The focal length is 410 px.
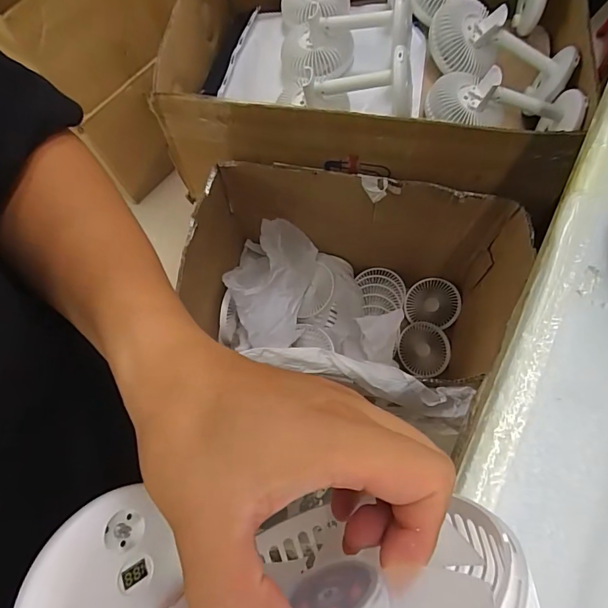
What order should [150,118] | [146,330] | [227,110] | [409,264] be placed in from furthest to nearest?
1. [150,118]
2. [409,264]
3. [227,110]
4. [146,330]

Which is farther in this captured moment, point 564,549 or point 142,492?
point 142,492

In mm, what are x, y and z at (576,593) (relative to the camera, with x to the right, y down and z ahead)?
(132, 140, 188)

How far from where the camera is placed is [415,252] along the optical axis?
884 mm

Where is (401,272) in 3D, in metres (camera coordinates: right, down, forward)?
(0.232, -0.074, 0.969)

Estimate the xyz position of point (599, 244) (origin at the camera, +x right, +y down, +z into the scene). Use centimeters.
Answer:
(18.7, -3.7, 25.4)

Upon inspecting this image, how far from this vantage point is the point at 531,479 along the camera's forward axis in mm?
211

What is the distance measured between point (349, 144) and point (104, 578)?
639mm

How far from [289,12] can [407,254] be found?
1.775 feet

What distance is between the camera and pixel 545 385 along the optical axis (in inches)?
9.03

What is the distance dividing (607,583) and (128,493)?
0.25 meters

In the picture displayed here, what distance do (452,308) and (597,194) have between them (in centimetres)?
74.5

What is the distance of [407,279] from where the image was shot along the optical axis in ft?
3.23

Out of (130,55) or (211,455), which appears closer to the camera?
(211,455)

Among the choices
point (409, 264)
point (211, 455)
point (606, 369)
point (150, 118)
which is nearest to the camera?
point (211, 455)

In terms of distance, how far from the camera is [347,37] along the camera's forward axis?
73.7 cm

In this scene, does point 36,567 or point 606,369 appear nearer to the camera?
point 36,567

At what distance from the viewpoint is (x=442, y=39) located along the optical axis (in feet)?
2.36

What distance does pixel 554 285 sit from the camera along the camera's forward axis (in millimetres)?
251

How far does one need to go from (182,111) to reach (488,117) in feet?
1.64

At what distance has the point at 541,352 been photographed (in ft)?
0.78

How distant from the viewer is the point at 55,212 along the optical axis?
0.22 metres

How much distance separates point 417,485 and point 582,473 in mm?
138
